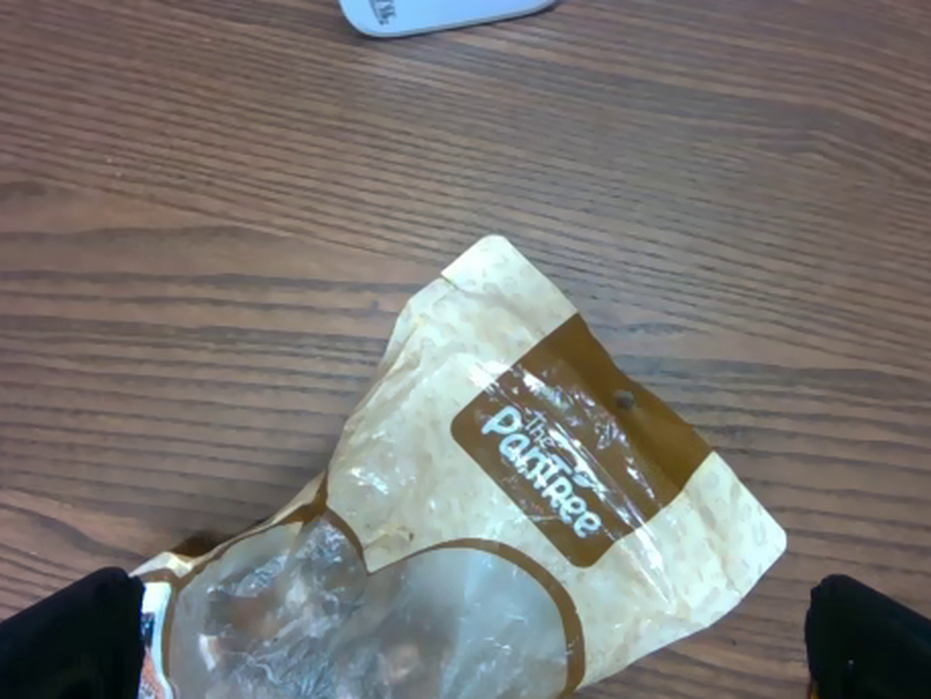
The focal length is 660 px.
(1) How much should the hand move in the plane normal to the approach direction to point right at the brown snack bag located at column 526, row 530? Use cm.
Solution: 1.1 centimeters right, then 7.3 centimeters down
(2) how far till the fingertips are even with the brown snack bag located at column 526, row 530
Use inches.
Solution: 4.3 inches
